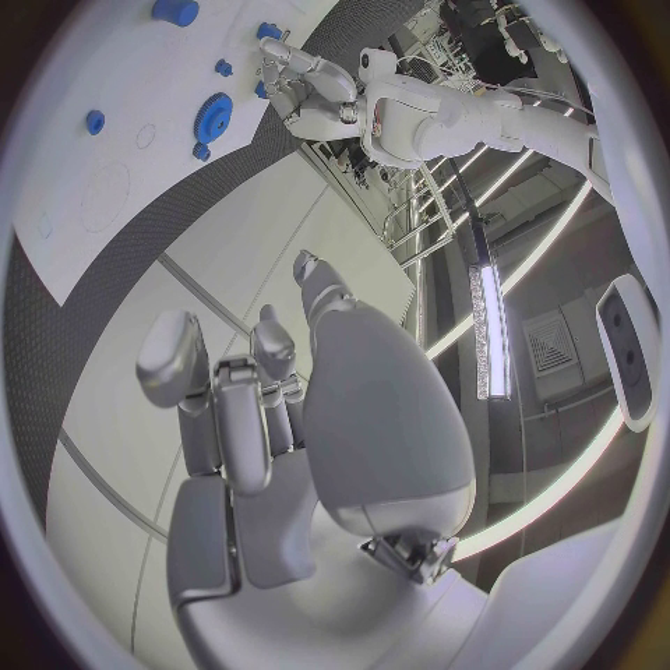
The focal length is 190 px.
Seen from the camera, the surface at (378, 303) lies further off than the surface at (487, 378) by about 94 cm.
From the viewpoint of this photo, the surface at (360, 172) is 167 cm away.
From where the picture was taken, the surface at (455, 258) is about 253 cm away.
